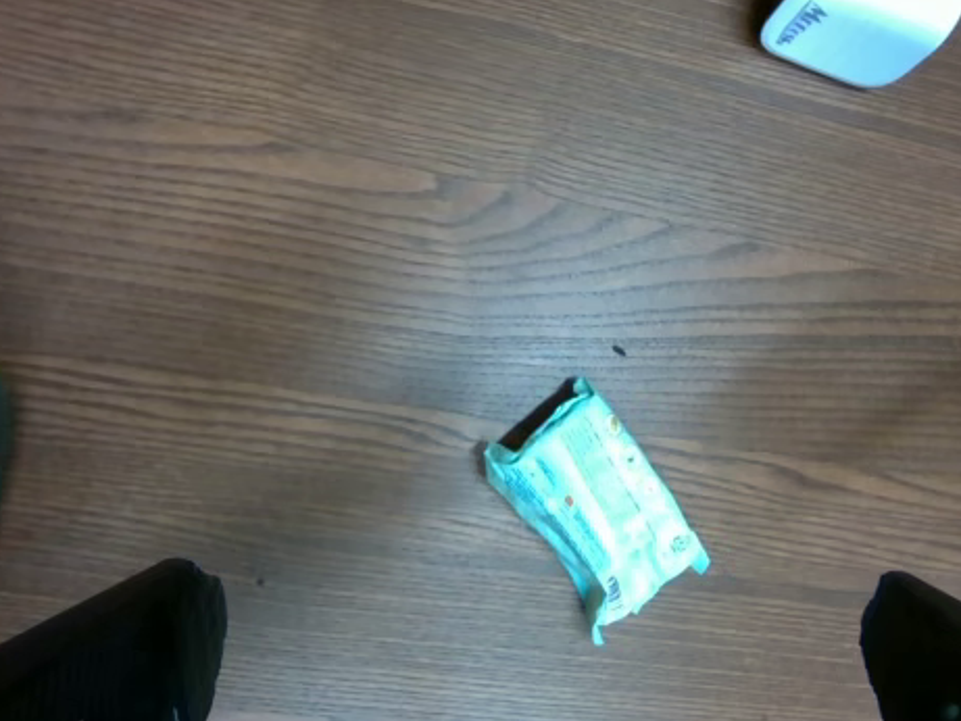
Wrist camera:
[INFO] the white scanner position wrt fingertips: Right: 7 inches, up: 3 inches, forward: 13 inches.
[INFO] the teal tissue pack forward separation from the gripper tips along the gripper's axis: 8 inches.
